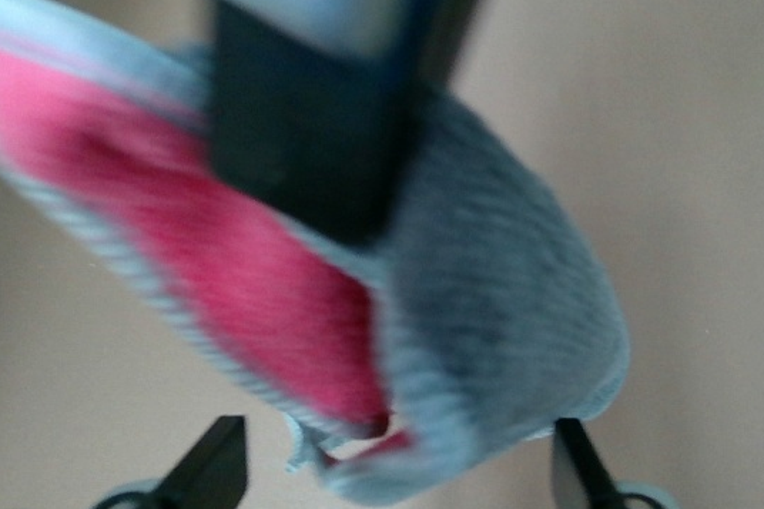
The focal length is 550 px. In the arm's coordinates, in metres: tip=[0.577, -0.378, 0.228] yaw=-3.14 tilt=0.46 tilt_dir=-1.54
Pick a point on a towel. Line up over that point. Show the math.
Towel: at (471, 325)
Where the gripper would land: (401, 433)
Offset right in the picture ≈ 0.019 m
Offset up in the picture ≈ 0.021 m
Picture right, in the arm's axes = (cos(yaw), sin(yaw)) = (cos(-3.14), sin(-3.14)) = (-1.000, -0.002)
Picture up, in the arm's axes = (-sin(yaw), cos(yaw)) = (0.002, -1.000)
Move = offset right · picture right + offset up · picture up = 0.019 · (-1.000, -0.002) + 0.021 · (0.002, -1.000) = (-0.019, -0.021) m
Goal = tip + move = (0.577, -0.378) + (-0.019, -0.021) = (0.558, -0.399) m
Length of the move = √((-0.019)² + (-0.021)²) = 0.028 m
Already lined up (within 0.02 m)? 0.028 ≥ 0.02, so no
